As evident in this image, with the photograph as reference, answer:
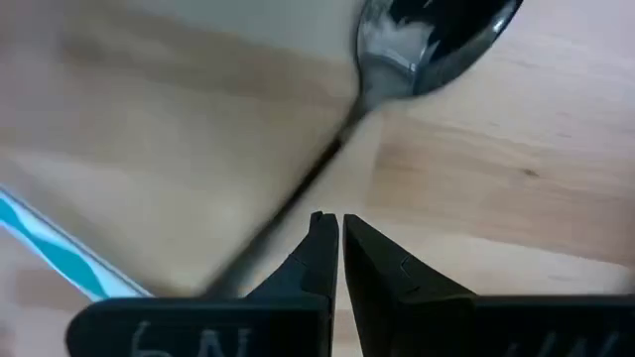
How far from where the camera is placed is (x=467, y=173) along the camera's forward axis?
0.133m

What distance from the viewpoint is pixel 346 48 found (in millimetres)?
118

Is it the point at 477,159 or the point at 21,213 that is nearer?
the point at 21,213

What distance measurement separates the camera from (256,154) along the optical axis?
0.124 m

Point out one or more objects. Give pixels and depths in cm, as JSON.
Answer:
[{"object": "shiny bowl", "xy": [436, 29], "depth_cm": 10.3}, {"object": "light-blue handle", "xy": [50, 247], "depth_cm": 11.0}]

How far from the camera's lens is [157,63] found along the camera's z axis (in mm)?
113

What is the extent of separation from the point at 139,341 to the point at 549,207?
0.526 ft

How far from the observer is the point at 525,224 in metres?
0.140

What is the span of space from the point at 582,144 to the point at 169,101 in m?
0.167

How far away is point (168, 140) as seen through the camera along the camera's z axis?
119 mm

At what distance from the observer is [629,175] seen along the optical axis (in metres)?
0.139

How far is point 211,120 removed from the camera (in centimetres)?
11.9

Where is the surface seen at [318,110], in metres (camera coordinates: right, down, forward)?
(0.001, -0.025, 0.122)

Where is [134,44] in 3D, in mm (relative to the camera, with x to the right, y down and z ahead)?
(-63, -46, 111)

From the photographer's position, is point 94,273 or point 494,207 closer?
point 94,273

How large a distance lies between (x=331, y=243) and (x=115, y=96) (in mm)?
94

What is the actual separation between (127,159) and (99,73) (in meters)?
0.031
